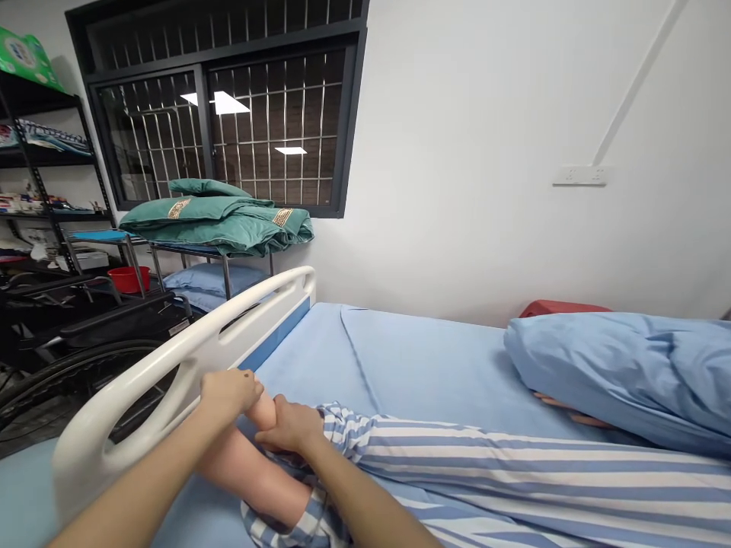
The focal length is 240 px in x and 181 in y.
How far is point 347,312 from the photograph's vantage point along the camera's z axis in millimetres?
959

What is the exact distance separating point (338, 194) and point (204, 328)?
1.165 metres

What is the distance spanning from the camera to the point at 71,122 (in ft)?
3.489

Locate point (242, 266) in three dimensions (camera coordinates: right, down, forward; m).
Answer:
(-0.763, -0.064, 1.343)

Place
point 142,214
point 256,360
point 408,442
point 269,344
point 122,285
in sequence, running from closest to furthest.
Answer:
1. point 408,442
2. point 256,360
3. point 269,344
4. point 142,214
5. point 122,285

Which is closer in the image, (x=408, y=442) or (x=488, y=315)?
(x=408, y=442)

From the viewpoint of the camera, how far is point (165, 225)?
0.954 metres

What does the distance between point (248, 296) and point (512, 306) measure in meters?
1.461

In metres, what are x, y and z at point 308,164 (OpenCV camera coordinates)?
(-0.460, -1.178, 1.851)

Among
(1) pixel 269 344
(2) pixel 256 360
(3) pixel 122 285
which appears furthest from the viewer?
(3) pixel 122 285

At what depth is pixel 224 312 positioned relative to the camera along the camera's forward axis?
0.400 m

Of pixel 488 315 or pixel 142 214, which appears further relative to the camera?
pixel 488 315

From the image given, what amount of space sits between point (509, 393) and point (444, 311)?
0.788 metres

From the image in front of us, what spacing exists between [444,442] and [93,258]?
245.9cm

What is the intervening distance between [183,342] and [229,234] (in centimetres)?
64.8

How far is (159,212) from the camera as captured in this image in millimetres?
934

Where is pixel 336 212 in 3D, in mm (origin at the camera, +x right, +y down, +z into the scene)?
(-166, -449, 1307)

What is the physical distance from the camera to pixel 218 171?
1363 mm

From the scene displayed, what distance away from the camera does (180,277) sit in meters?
1.252

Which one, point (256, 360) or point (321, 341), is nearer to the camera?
point (256, 360)

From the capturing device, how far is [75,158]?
3.708ft

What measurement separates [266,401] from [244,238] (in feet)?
2.310

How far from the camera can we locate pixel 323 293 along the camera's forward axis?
5.059 ft
